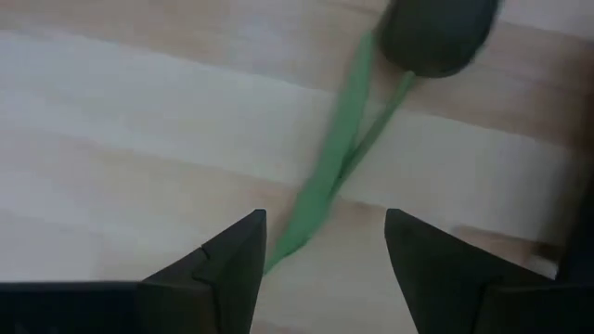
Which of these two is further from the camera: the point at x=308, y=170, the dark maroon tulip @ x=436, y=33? the point at x=308, y=170
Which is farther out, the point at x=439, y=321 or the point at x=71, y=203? the point at x=71, y=203
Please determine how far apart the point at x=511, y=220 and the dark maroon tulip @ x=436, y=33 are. 88 mm
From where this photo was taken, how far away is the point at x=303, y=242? 137 mm
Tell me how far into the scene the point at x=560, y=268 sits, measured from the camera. 133 mm
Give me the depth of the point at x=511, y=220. 132 mm
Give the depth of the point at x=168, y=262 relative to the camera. 142 mm
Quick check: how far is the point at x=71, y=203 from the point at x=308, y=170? 114 mm
